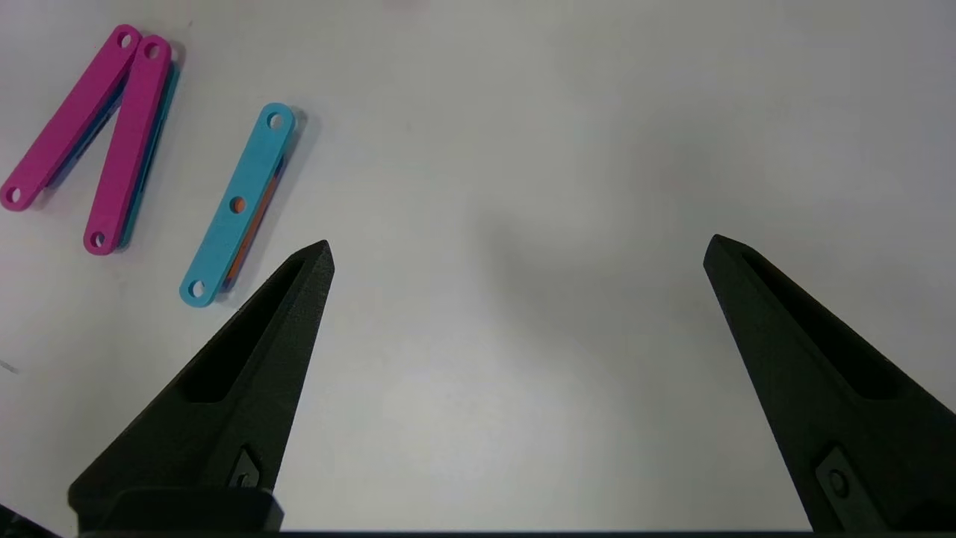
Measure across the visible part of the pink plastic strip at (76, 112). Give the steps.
Actual size ≈ 12.8 cm
Opposite edges: (7, 208), (136, 30)
Size in the image = √((136 − 7)² + (208 − 30)²) = 220 px
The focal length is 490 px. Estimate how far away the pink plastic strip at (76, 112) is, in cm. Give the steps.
Depth = focal length × actual size ÷ size in the image = 490 × 12.8 ÷ 220 = 28.5 cm
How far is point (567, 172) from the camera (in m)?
0.249
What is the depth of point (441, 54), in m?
0.263
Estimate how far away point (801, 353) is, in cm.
8.6
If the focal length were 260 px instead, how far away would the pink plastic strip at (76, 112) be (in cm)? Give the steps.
Depth = focal length × actual size ÷ size in the image = 260 × 12.8 ÷ 220 = 15.1 cm
